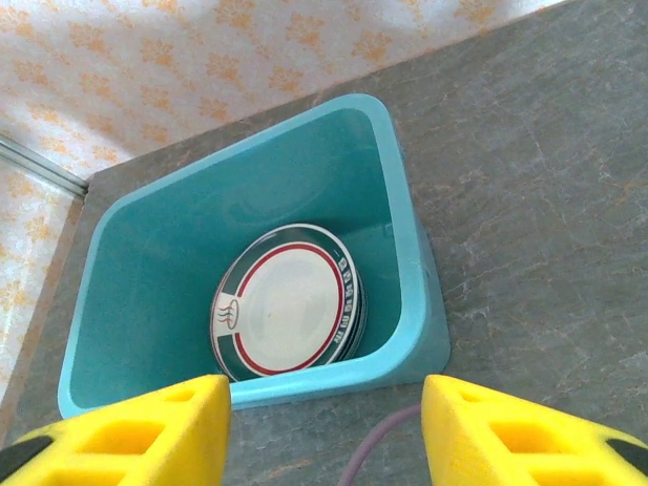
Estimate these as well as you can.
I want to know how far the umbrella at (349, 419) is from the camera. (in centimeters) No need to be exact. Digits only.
not in this picture
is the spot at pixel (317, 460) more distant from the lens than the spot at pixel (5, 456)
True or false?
true
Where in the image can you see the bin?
(405, 233)
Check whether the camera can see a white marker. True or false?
false
